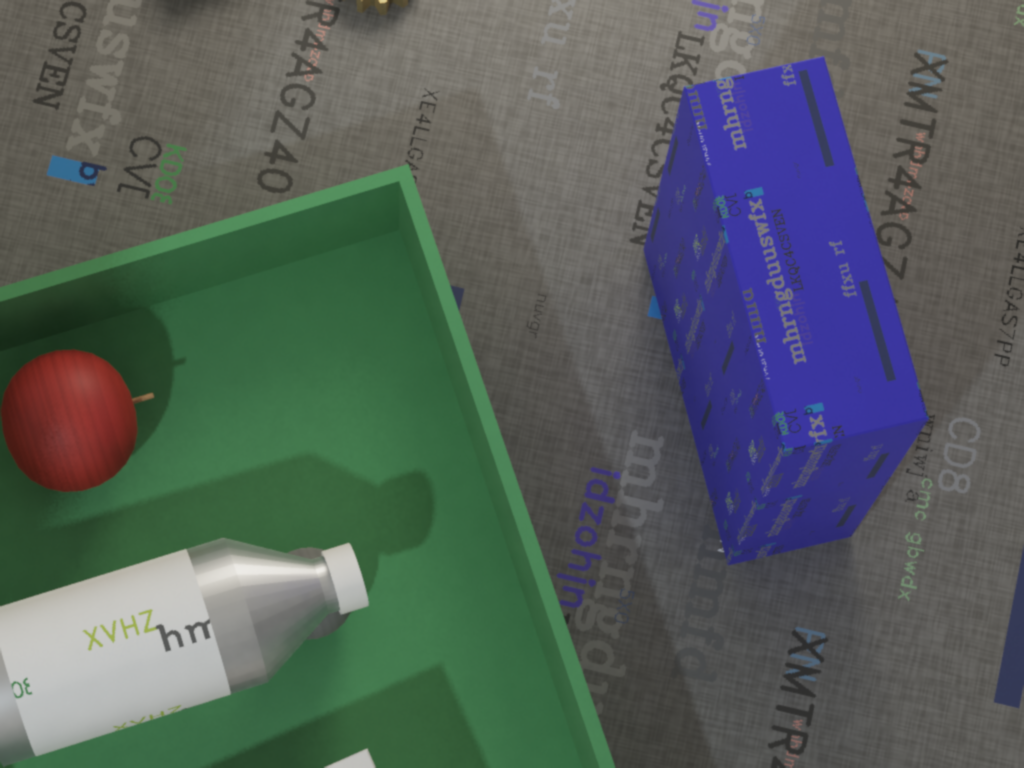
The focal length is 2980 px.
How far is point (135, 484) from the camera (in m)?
1.426
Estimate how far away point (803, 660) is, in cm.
141.8
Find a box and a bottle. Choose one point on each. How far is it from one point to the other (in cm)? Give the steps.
Box: at (779, 311), depth ~ 123.1 cm
Bottle: at (159, 638), depth ~ 130.9 cm
Difference across the image ~ 30.1 cm
Depth difference = 130.9 - 123.1 = 7.8 cm
Total distance = sqrt(difference across the image**2 + depth difference**2) = sqrt(30.1**2 + 7.8**2) = 31.1 cm
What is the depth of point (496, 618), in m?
1.415
